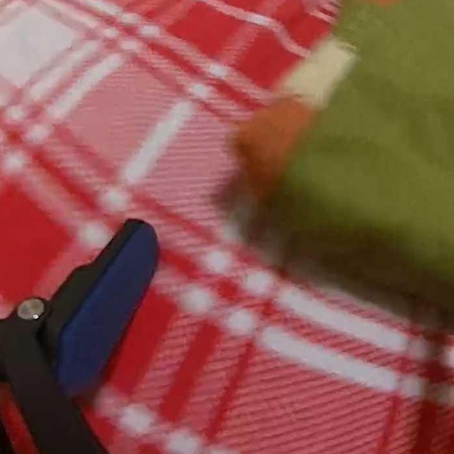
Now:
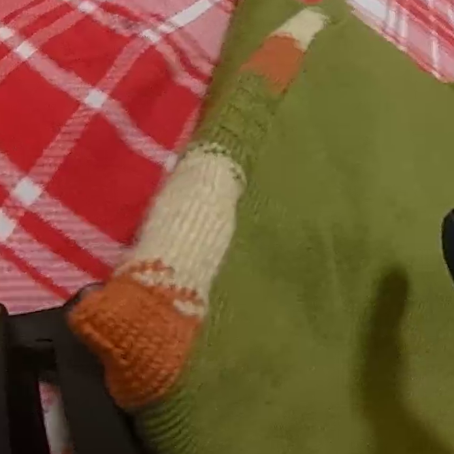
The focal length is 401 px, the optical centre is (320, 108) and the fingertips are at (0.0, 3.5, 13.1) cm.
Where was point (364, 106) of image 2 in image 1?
[452, 26]
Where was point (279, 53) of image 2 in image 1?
out of view
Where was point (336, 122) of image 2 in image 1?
[433, 32]
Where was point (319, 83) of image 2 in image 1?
[415, 8]
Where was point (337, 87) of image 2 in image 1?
[431, 12]
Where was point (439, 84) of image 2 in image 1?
out of view
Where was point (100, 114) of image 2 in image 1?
[265, 27]
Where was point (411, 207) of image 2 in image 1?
out of view
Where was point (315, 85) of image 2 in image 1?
[412, 9]
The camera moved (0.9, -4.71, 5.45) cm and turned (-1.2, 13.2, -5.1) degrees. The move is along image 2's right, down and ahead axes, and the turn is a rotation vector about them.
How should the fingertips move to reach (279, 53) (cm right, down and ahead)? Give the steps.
Match in image 1: out of view, so can't triangulate
Estimated depth ≈ 16.1 cm
Right of the camera = (x - centre x) * depth / focal length = (279 - 320) * 16.1 / 401 = -1.6 cm
Down from the camera = (y - centre y) * depth / focal length = (53 - 108) * 16.1 / 401 = -2.2 cm
Offset = (right, down, depth) - fingertips = (-1.6, -2.2, 16.1) - (0.0, 3.5, 13.1) = (-1.6, -5.7, 3.0) cm
Between the fingers? no
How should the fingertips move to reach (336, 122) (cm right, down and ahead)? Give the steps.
Match in image 1: (433, 32)
Lens distortion: small
Corrected for the turn = (433, 32) rotated by (1.2, -13.2, 5.1) degrees = (345, 32)
Disparity in y = 32 - 122 = -90 px
Pixels from centre = 32 - 108 = -76 px
Depth = (focal length * move down - pixels from centre * move ahead) / disparity = (401 * (-4.71) - (-76) * 5.45) / (-90) = (-1888.71 - (-414.2)) / (-90) = -1474.51 / (-90) = 16.4 cm
Right of the camera = (x - centre x) * depth / focal length = (336 - 320) * 16.4 / 401 = 0.7 cm
Down from the camera = (y - centre y) * depth / focal length = (122 - 108) * 16.4 / 401 = 0.6 cm
Offset = (right, down, depth) - fingertips = (0.7, 0.6, 16.4) - (0.0, 3.5, 13.1) = (0.7, -2.9, 3.3) cm
Between the fingers? no
